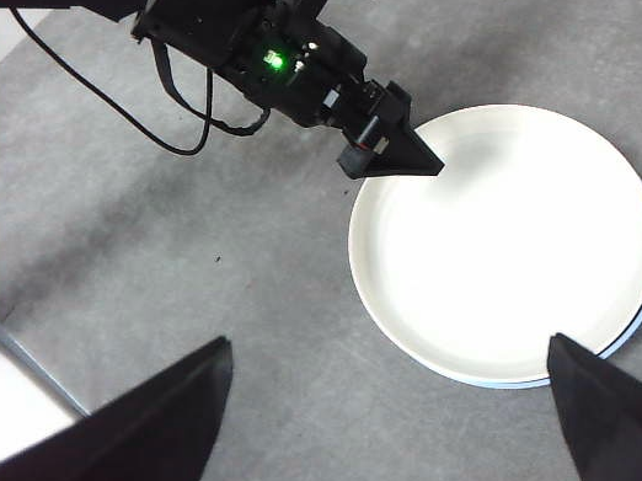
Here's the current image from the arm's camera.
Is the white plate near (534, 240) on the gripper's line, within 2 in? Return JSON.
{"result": false}
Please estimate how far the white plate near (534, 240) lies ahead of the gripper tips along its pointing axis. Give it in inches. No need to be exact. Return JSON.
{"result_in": 10}
